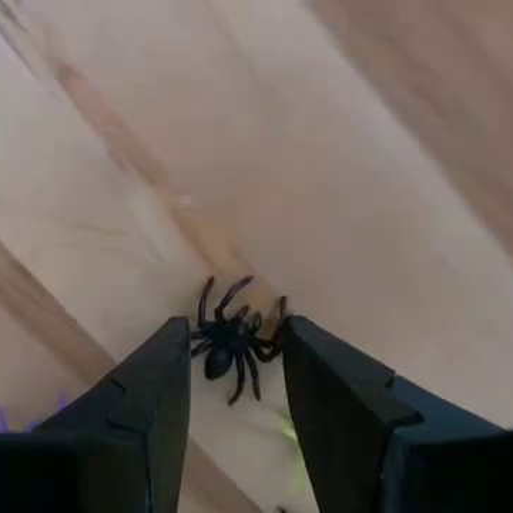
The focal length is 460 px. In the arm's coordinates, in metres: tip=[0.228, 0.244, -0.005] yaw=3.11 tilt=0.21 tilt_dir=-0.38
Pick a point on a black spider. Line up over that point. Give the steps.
Black spider: at (231, 346)
Where the gripper would land: (248, 324)
Gap right in the image ≈ -0.004 m
Gap up in the image ≈ -0.006 m
Image right, in the arm's axes = (cos(yaw), sin(yaw)) = (cos(3.11), sin(3.11)) = (-1.000, 0.032)
Image up, in the arm's axes = (-sin(yaw), cos(yaw)) = (-0.032, -1.000)
Move = gap right * image right + gap up * image up = -0.004 * (-1.000, 0.032) + (-0.006) * (-0.032, -1.000) = (0.004, 0.006) m
Target = tip + move = (0.228, 0.244) + (0.004, 0.006) = (0.232, 0.250) m
Distance to move = sqrt(0.004^2 + 0.006^2) = 0.007 m
Lined up to begin with (within 0.02 m)? 0.007 < 0.02, so yes
